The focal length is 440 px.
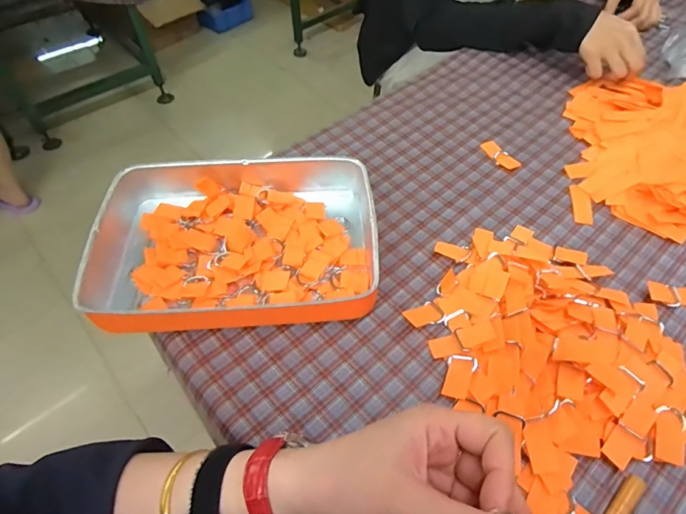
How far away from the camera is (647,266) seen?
17.79 inches

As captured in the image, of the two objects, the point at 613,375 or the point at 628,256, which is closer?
the point at 613,375

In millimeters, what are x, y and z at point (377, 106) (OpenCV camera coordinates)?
(50, -213, 624)

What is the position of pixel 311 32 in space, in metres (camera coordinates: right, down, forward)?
(-0.144, -1.034, 2.048)

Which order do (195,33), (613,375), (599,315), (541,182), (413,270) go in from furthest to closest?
(195,33) > (541,182) > (413,270) > (599,315) > (613,375)

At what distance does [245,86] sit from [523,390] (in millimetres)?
1858

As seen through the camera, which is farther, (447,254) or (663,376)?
(447,254)

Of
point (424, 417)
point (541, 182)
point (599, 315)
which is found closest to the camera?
point (424, 417)

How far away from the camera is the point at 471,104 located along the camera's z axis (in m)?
0.622

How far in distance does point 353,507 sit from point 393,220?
1.088ft

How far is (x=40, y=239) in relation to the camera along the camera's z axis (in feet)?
4.607

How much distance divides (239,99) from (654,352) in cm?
183.9

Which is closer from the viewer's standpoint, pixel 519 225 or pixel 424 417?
pixel 424 417

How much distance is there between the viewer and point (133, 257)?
455mm

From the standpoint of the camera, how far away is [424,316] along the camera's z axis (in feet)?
1.374

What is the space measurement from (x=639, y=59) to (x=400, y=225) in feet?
1.353

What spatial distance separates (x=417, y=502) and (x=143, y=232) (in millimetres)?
388

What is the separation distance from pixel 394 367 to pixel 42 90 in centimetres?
176.4

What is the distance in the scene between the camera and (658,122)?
1.789 ft

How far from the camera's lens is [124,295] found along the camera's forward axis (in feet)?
1.424

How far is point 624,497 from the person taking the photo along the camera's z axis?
1.048ft

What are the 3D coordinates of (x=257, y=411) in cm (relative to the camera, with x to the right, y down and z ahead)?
(-7.1, 12.9, 37.4)

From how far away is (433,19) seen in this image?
0.696 m
